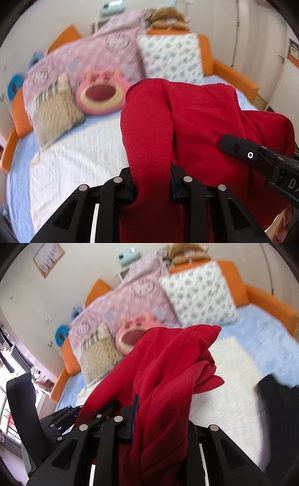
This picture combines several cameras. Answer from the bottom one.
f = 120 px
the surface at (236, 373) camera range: 14.1 in
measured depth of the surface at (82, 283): 31.1 in
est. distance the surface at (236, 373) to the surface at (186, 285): 19.9 in
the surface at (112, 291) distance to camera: 28.2 in
